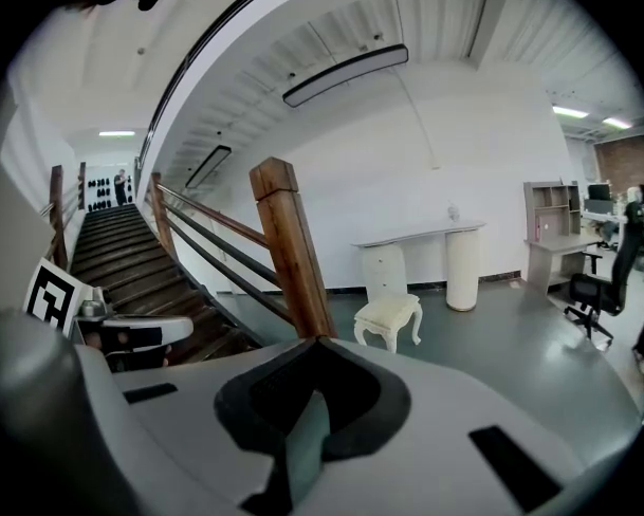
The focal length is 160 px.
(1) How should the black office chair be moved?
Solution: Roll it slowly on its wheels, keeping the path clear.
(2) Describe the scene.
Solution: This is a wide-angle indoor view of a bright space with white walls and a grey-green floor. Dark stairs with wooden posts rise on the left, and a white table with a white seat in front of it stands against the wall. An office area with a desk and a black chair is on the right.
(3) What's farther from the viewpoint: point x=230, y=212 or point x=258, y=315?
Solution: point x=230, y=212
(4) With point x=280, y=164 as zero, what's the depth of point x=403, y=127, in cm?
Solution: 64
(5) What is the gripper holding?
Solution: The gripper doesn't appear to be holding anything.
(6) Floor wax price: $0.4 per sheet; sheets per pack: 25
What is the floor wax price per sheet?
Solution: The floor wax costs $0.4 per sheet.
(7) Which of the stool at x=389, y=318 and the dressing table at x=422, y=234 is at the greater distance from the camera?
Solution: dressing table
